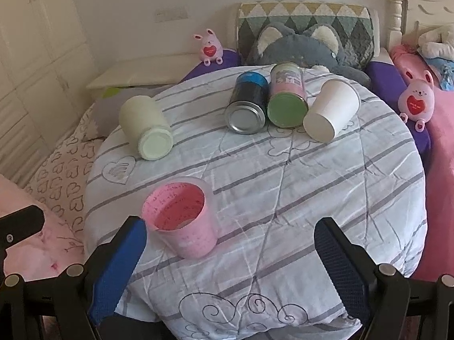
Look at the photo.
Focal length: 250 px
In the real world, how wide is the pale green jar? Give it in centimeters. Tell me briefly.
For the pale green jar, the width is 6.9 cm.
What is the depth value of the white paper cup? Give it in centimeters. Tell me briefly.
The depth at the white paper cup is 31.7 cm.
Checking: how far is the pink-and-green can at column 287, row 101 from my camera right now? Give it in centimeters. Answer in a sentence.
The z-distance from the camera to the pink-and-green can at column 287, row 101 is 35.9 cm.
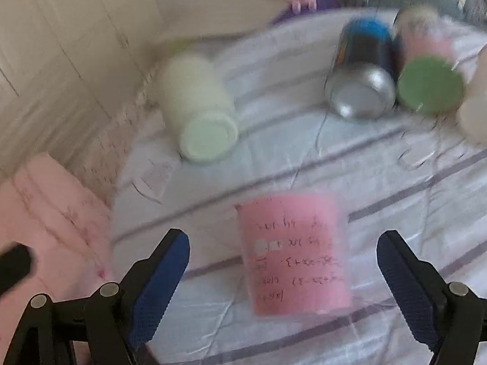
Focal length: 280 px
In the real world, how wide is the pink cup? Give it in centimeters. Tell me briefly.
For the pink cup, the width is 5.3 cm.
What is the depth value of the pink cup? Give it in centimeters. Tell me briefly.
The depth at the pink cup is 13.2 cm.
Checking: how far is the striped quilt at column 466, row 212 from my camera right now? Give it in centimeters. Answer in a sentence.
The z-distance from the camera to the striped quilt is 16.6 cm.
